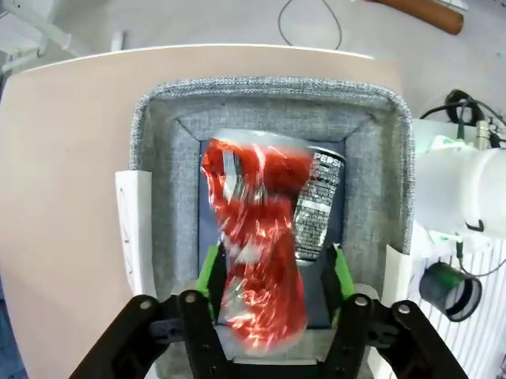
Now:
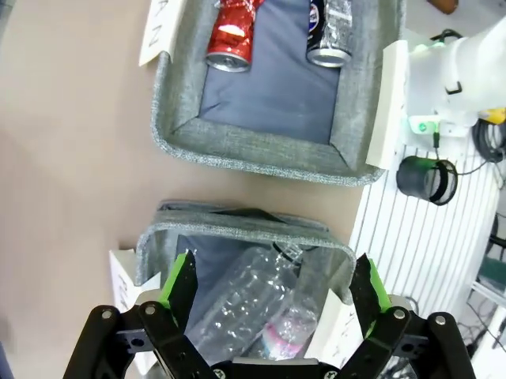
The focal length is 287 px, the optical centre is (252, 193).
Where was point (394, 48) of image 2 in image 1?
[397, 259]
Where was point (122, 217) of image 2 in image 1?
out of view
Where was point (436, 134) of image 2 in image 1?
[459, 244]
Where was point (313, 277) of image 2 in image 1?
out of view
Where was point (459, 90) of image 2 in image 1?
[481, 228]
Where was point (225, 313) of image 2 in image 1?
out of view
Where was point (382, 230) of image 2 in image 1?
hidden
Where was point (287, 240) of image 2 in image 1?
out of view
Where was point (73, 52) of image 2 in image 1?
[65, 248]
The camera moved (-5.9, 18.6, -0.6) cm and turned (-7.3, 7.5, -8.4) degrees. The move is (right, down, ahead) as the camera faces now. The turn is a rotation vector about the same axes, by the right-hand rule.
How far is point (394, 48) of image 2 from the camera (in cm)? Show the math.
In image 1: (397, 259)
Lens distortion: too large to triangulate
Depth ≈ 23.7 cm
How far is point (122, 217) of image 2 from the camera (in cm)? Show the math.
In image 1: out of view, so can't triangulate
Depth ≈ 34.6 cm
